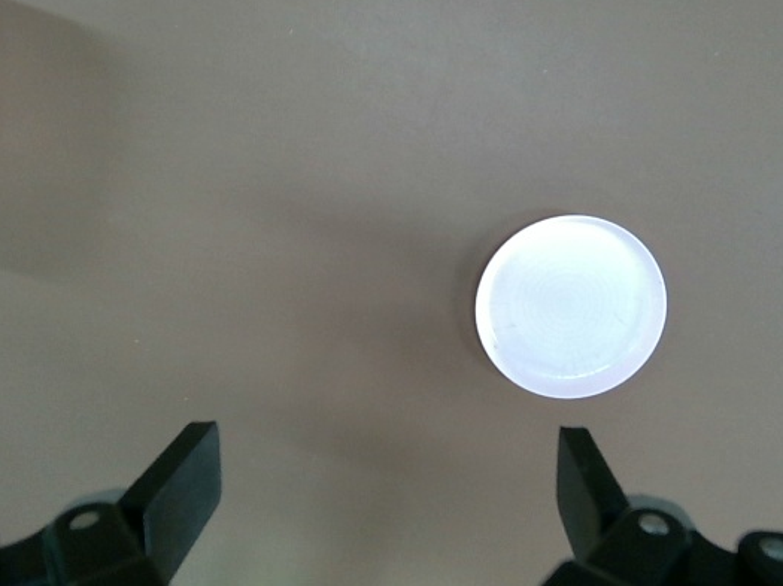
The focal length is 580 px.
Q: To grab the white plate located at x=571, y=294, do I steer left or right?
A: right
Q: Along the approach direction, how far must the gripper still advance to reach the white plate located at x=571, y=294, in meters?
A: 0.397
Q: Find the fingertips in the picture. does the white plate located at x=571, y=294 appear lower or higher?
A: higher
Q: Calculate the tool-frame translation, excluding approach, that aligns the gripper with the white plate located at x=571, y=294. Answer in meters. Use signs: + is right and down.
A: [0.152, 0.049]
